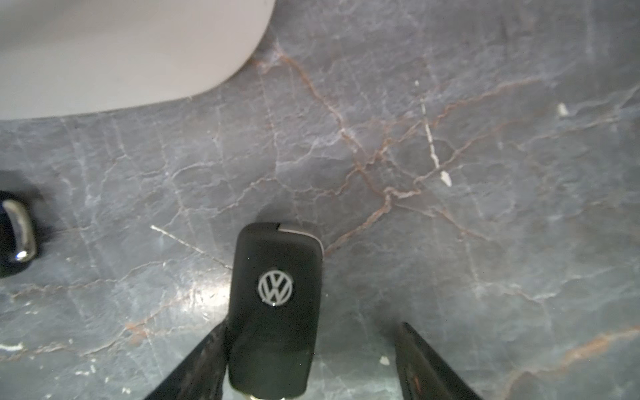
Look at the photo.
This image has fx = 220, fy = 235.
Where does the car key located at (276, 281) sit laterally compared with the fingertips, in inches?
Close to 0.5in left.
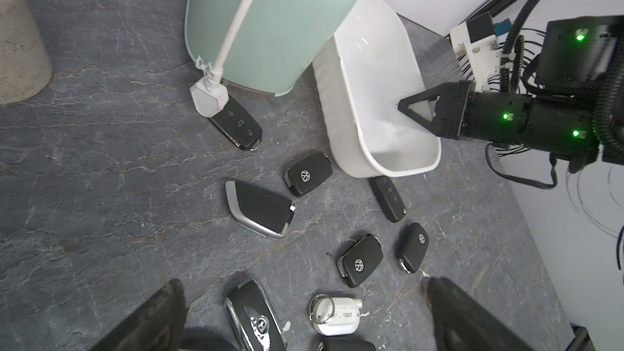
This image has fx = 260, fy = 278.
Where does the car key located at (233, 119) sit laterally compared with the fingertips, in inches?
Close to 3.0in left.
